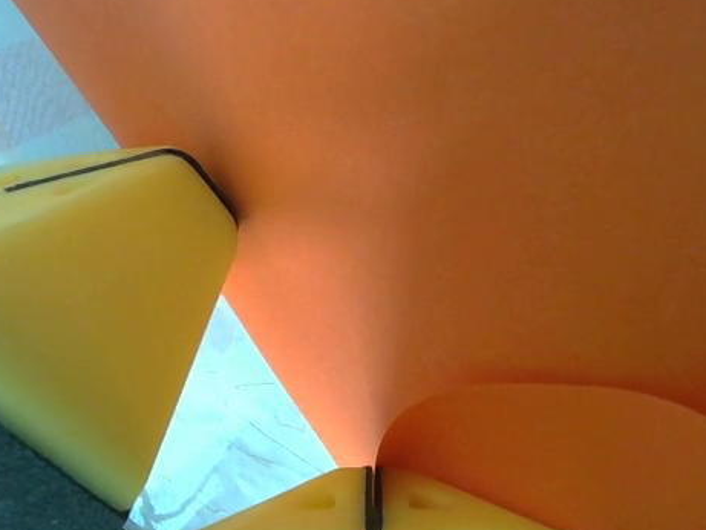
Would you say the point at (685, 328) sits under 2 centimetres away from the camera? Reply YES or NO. NO
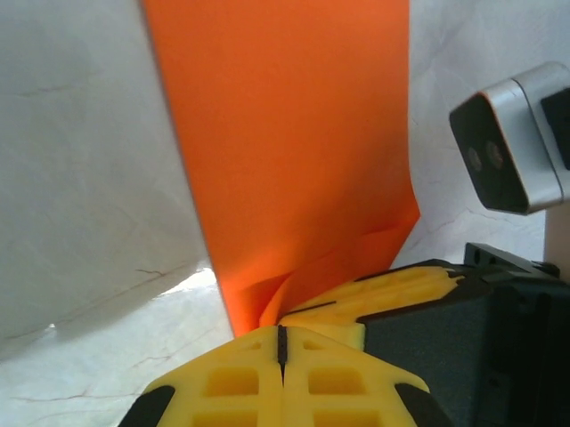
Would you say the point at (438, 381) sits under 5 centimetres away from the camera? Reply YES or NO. NO
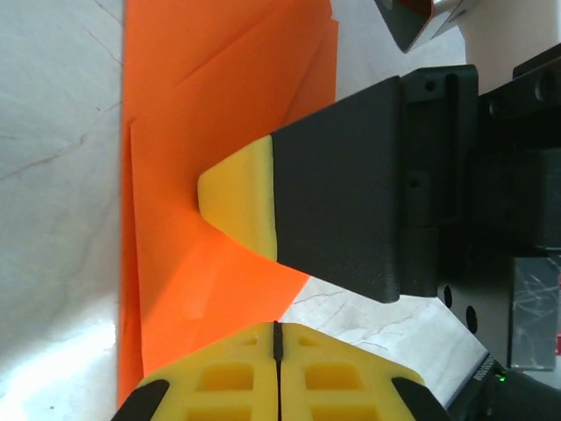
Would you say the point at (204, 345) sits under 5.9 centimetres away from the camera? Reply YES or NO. NO
